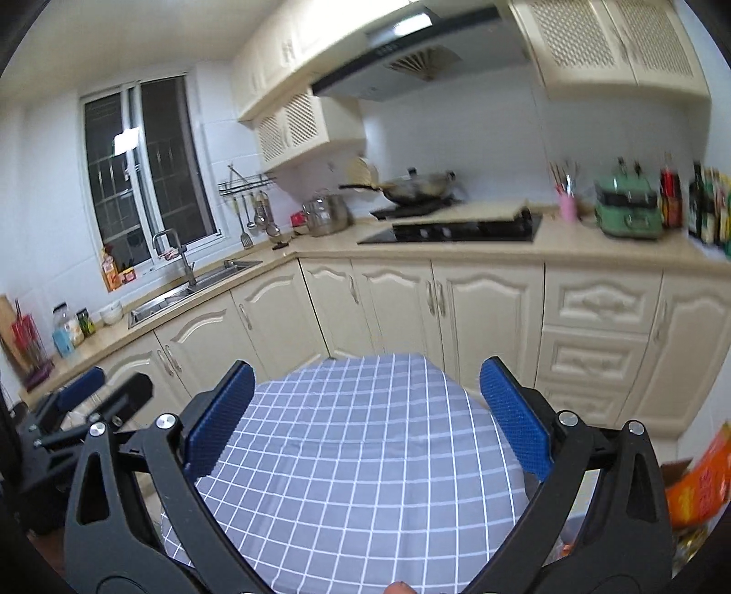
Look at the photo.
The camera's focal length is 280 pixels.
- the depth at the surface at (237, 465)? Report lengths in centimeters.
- 36.2 cm
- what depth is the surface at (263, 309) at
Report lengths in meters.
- 1.394 m
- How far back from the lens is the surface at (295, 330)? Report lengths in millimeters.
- 1550 mm
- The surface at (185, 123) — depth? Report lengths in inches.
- 57.2 in
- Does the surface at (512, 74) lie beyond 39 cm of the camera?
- yes
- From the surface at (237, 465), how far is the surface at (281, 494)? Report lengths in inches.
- 4.3 in
